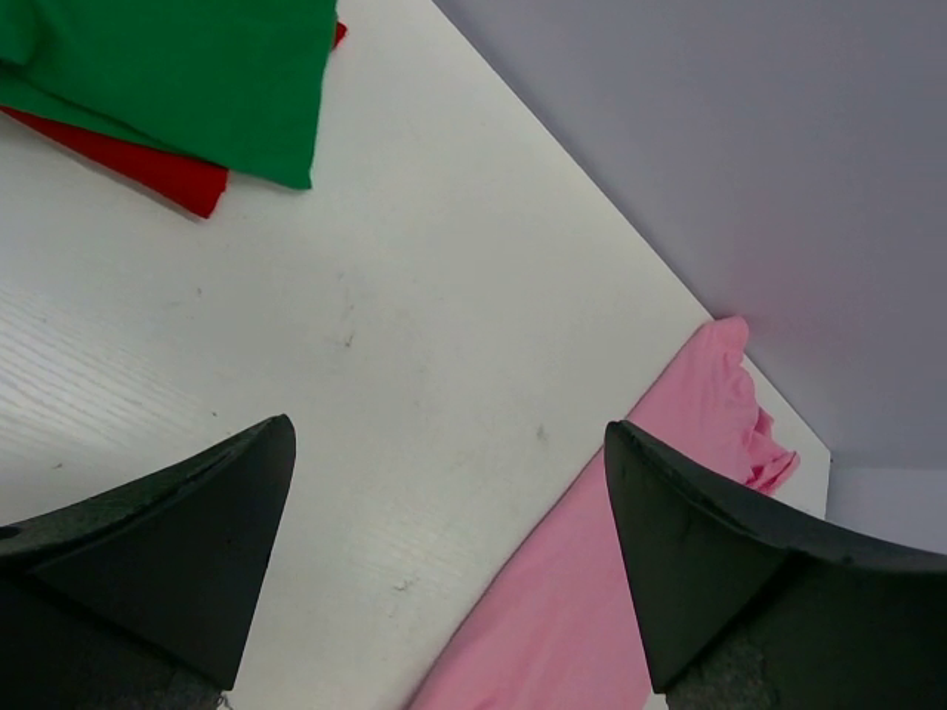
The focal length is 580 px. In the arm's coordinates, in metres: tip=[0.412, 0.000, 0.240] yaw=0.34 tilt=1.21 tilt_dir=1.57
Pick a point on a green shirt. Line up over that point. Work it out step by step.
Green shirt: pixel (178, 73)
Where the gripper would land: (196, 448)
Error right in the image ≈ -0.041 m
Error up in the image ≈ 0.180 m
Image right, in the arm's axes = (cos(yaw), sin(yaw)) = (cos(0.34), sin(0.34)) = (0.943, 0.333)
Image up, in the arm's axes = (-sin(yaw), cos(yaw)) = (-0.333, 0.943)
Move = error right × image right + error up × image up = -0.041 × (0.943, 0.333) + 0.180 × (-0.333, 0.943) = (-0.099, 0.156) m
Goal = tip + move = (0.412, 0.000) + (-0.099, 0.156) = (0.313, 0.156) m
Length of the move = √((-0.099)² + 0.156²) = 0.185 m
Lined up already (within 0.02 m)? 0.185 ≥ 0.02, so no
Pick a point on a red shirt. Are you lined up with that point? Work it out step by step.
Red shirt: pixel (163, 170)
Where the gripper would land: (196, 448)
Error right in the image ≈ -0.037 m
Error up in the image ≈ 0.140 m
Image right, in the arm's axes = (cos(yaw), sin(yaw)) = (cos(0.34), sin(0.34)) = (0.943, 0.333)
Image up, in the arm's axes = (-sin(yaw), cos(yaw)) = (-0.333, 0.943)
Move = error right × image right + error up × image up = -0.037 × (0.943, 0.333) + 0.140 × (-0.333, 0.943) = (-0.082, 0.120) m
Goal = tip + move = (0.412, 0.000) + (-0.082, 0.120) = (0.330, 0.120) m
Length of the move = √((-0.082)² + 0.120²) = 0.145 m
Lined up (within 0.02 m)? 0.145 ≥ 0.02, so no
